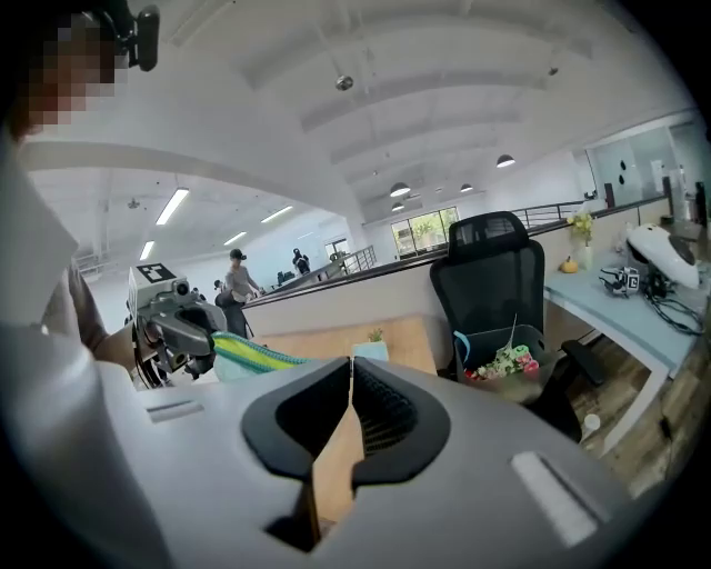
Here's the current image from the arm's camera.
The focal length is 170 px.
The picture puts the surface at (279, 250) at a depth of 5.840 m.
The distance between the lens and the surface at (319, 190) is 3.105 m.
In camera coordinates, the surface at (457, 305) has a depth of 0.666 m.
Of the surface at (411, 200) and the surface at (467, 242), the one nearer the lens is the surface at (467, 242).
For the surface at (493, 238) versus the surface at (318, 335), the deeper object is the surface at (318, 335).
